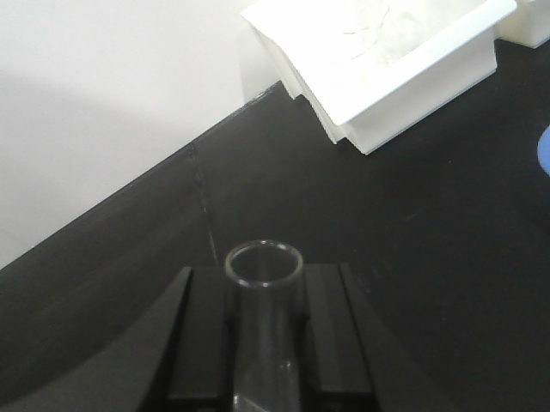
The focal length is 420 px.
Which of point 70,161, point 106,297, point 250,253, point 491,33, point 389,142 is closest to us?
point 250,253

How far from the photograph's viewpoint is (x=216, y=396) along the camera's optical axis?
0.07m

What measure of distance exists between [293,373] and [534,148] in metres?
0.27

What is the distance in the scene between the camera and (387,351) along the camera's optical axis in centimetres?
8.1

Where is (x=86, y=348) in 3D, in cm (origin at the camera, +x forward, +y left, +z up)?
(39.5, 16.7, -14.8)

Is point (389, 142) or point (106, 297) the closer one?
point (389, 142)

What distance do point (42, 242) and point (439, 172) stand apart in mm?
560

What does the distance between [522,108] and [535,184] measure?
8.0 cm

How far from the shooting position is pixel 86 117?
550mm

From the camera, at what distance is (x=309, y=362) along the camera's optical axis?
0.264ft

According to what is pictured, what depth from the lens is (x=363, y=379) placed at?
0.08m

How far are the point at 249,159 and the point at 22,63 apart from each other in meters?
0.29

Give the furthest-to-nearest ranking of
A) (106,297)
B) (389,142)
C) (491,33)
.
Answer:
(106,297) > (389,142) > (491,33)

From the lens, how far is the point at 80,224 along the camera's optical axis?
0.62 m

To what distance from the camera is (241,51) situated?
0.55m

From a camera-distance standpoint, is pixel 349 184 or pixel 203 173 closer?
pixel 349 184

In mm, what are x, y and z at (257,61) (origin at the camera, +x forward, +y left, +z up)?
(564, 12, 171)

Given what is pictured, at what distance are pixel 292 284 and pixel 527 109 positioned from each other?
29.9 cm

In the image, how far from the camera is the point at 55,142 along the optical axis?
1.826ft

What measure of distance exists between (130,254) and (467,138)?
1.188ft

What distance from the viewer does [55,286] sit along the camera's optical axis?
1.717 feet

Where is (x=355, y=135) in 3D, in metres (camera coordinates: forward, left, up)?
(0.339, -0.071, 0.043)

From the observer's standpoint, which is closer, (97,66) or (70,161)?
(97,66)
